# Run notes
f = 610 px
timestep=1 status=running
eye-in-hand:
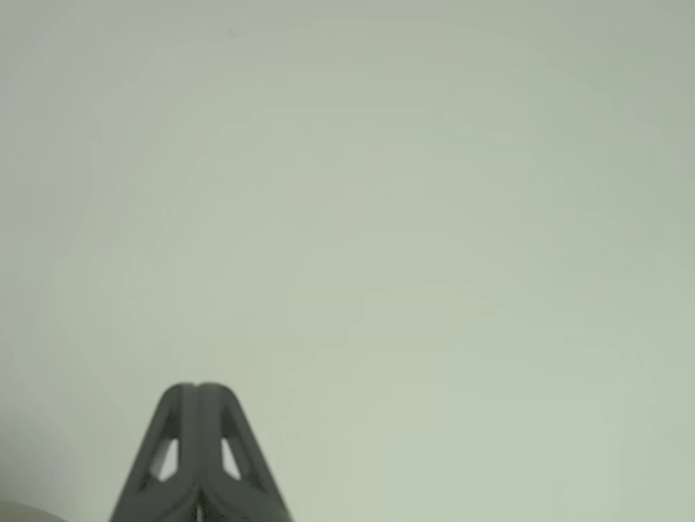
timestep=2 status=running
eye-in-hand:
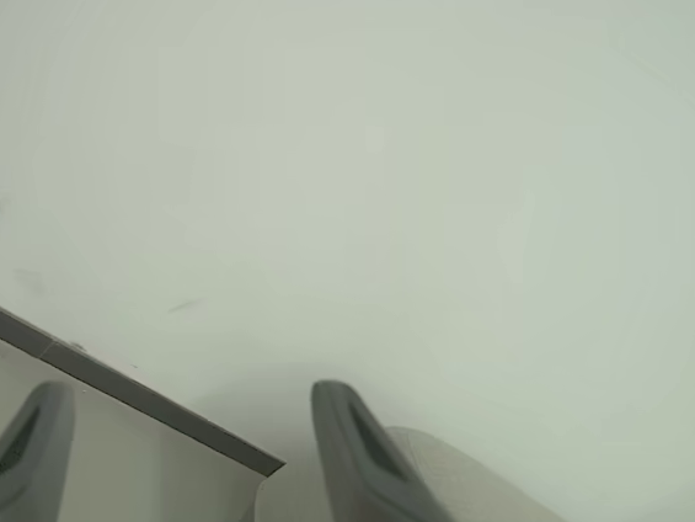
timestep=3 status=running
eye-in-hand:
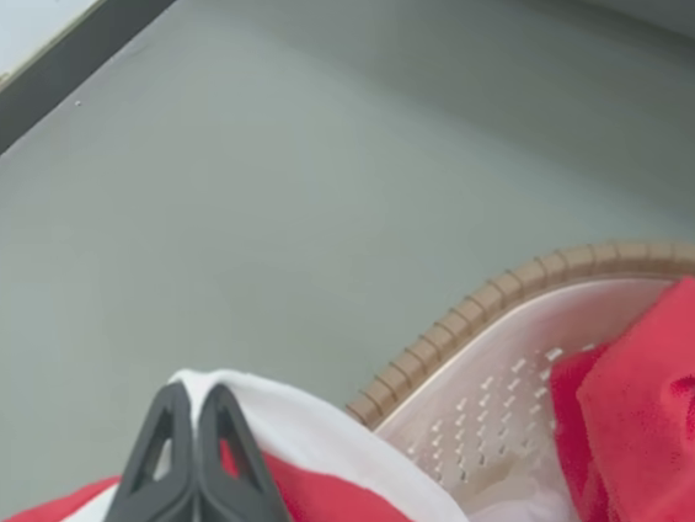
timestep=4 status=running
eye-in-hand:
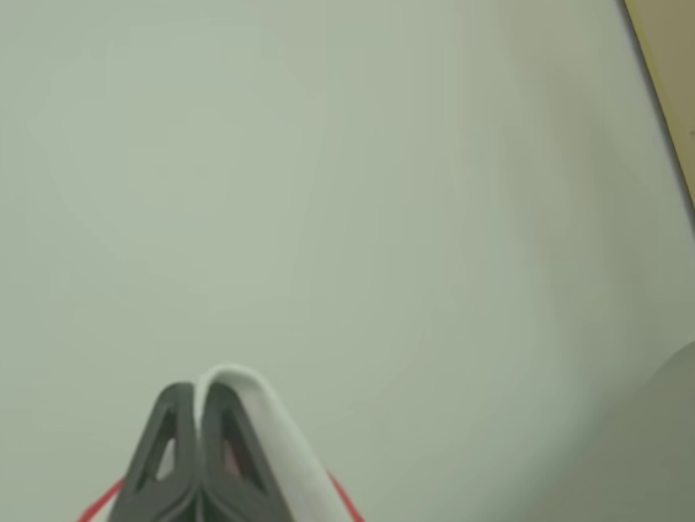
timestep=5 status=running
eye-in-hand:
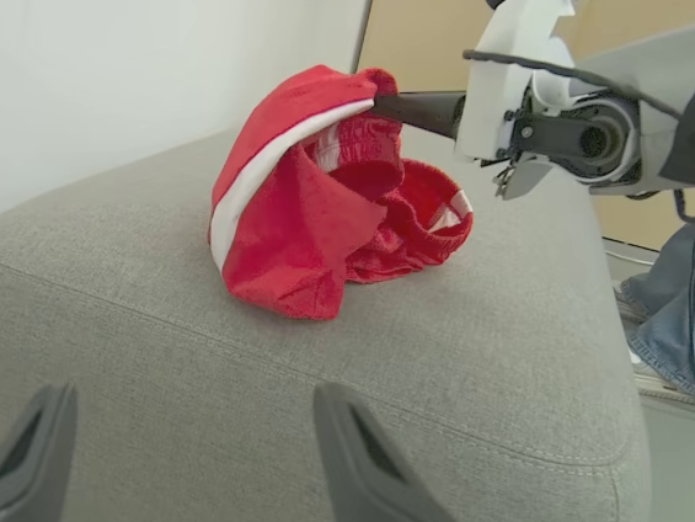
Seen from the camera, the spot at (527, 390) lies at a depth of 0.397m.
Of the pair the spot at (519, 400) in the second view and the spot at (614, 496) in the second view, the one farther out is the spot at (614, 496) in the second view.
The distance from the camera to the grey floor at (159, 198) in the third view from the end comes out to 0.466m.
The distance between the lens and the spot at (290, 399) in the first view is 0.833m.
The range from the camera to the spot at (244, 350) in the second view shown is 0.863m.
